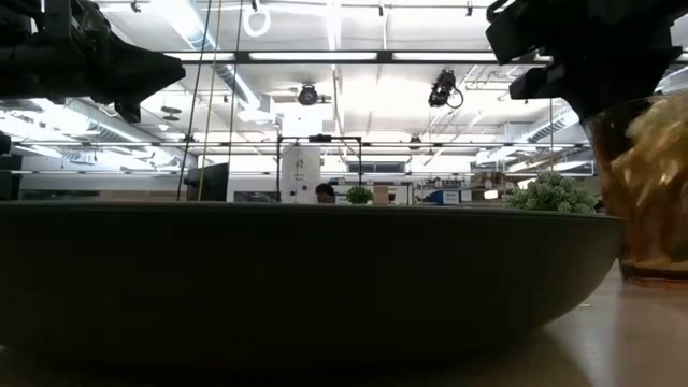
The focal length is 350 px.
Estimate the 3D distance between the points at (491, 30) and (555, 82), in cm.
7.0
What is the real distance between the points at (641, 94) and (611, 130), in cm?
3.2
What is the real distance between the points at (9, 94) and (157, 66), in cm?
15.4
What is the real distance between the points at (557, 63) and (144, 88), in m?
0.444
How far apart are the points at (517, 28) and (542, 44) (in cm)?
5.7
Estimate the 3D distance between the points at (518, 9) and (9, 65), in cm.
48.3
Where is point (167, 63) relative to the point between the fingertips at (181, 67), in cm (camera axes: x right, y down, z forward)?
-0.7, 0.3, -2.0
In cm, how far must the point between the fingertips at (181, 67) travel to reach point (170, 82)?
2.5
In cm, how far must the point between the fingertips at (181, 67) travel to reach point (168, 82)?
2.5
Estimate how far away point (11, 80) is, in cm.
36.6
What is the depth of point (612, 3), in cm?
25.5
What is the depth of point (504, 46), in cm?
27.9
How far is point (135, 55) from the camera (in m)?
0.395
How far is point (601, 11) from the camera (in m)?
0.252
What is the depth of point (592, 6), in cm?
25.1
